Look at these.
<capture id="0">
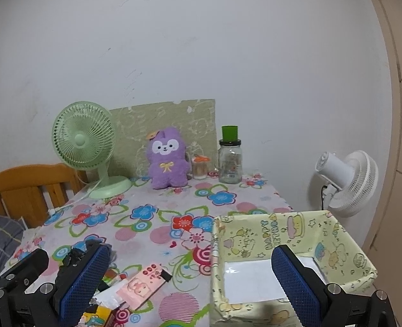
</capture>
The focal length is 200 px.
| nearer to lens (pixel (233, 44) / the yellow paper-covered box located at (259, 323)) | the yellow paper-covered box located at (259, 323) |
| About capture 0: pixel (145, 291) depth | 239 millimeters |
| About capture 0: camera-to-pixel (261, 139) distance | 769 millimeters |
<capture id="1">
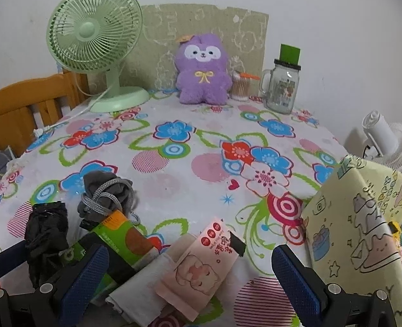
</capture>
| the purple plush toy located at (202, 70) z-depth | 447 millimeters |
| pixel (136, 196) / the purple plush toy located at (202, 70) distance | 361 millimeters |
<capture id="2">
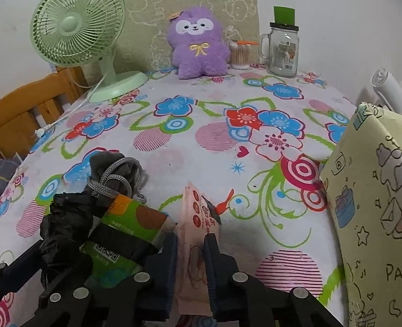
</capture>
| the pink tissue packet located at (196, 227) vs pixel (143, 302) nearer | pixel (143, 302) |
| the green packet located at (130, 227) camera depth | 134 millimeters |
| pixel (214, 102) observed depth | 331 millimeters |
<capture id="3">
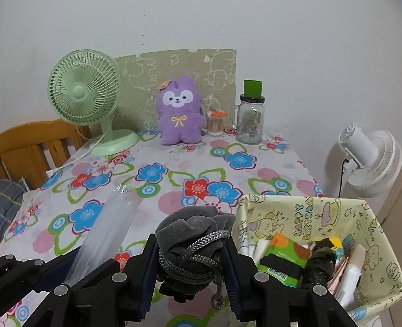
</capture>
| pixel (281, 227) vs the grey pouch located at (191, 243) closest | the grey pouch located at (191, 243) |
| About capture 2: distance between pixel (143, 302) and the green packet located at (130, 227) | 82 millimeters |
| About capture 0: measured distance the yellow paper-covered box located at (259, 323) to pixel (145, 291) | 179 millimeters |
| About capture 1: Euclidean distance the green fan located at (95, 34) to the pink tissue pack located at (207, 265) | 431 millimeters |
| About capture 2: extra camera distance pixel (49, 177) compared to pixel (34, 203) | 36 millimeters |
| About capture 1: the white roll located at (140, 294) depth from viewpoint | 115 millimeters |
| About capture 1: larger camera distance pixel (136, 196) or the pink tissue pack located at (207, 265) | pixel (136, 196) |
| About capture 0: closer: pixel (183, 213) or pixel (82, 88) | pixel (183, 213) |
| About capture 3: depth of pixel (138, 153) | 545 millimeters |
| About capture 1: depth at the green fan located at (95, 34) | 291 millimeters |
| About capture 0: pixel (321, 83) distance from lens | 710 millimeters |
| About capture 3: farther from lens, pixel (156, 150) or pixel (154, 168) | pixel (156, 150) |
